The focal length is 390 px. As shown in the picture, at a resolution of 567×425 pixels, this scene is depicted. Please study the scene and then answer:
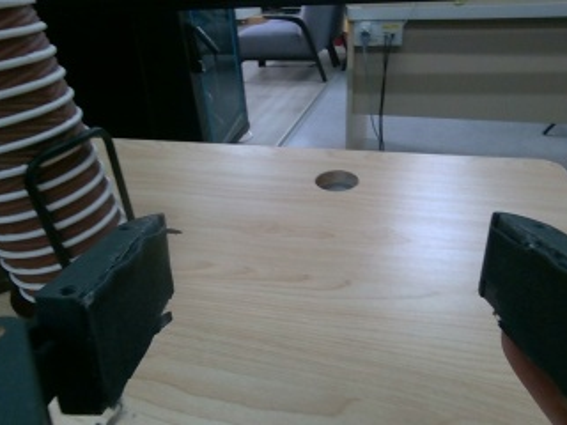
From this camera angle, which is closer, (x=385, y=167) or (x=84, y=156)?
(x=84, y=156)

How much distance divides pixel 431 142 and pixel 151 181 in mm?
1849

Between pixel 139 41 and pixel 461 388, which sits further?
pixel 139 41

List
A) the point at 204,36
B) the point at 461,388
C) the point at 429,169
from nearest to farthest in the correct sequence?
the point at 461,388, the point at 429,169, the point at 204,36

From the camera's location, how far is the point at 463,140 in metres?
2.008

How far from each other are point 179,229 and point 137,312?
307mm

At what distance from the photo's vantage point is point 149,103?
4.704 feet

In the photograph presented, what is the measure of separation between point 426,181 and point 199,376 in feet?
1.011

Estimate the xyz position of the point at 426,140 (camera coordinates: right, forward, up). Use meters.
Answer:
(0.766, 2.039, 0.385)

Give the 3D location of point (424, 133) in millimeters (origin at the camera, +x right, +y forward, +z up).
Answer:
(791, 2132, 442)

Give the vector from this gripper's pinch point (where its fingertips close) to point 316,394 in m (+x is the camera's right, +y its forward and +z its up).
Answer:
(0.007, 0.112, -0.098)

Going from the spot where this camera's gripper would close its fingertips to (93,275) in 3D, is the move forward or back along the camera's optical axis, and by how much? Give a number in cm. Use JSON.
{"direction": "back", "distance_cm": 4.3}

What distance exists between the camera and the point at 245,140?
221.3 cm

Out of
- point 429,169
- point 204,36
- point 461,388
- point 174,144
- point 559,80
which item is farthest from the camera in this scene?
point 204,36

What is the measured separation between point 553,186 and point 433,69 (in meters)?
1.121

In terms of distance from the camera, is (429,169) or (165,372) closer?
(165,372)

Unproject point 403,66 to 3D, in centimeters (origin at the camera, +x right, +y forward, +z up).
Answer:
(43.7, 138.9, 53.4)

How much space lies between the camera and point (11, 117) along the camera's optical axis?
0.214m

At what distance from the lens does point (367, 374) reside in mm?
232

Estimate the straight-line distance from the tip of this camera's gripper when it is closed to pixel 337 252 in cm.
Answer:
22.3

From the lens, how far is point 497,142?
1.967 metres

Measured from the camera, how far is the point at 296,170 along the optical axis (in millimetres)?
464

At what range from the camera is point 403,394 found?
219 millimetres

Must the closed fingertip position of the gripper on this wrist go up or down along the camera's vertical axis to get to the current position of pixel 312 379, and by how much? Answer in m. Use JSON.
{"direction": "down", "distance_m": 0.093}

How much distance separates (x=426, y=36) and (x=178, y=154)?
1.144 m

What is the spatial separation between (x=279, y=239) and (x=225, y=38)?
68.81 inches

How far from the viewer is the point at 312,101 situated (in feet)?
8.991
